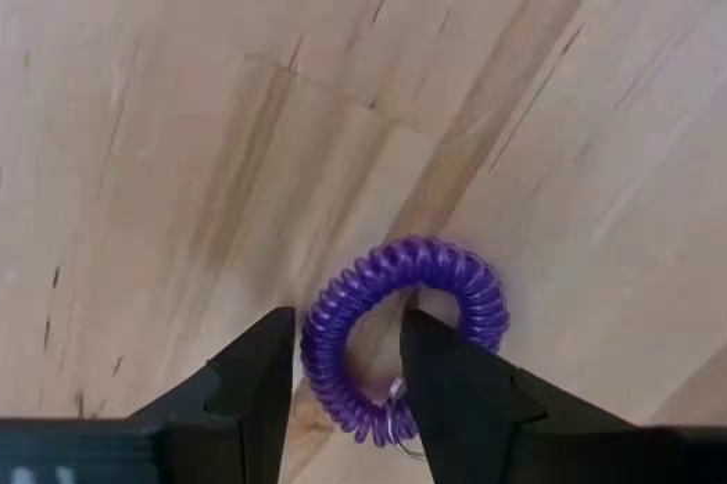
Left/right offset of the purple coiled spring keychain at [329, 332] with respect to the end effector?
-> left: 7 millimeters
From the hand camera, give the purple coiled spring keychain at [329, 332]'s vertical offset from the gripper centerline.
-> up: 7 millimeters
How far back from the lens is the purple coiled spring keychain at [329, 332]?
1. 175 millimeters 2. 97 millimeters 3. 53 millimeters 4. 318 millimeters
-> 2
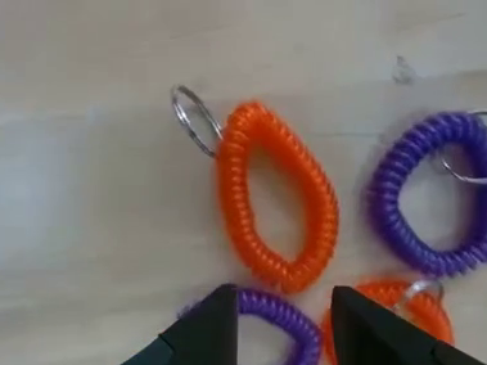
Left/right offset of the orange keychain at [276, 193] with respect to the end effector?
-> left: 3 millimeters
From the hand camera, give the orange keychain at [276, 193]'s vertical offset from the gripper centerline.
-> up: 20 millimeters
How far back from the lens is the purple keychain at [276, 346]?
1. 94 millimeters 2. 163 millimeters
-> 2
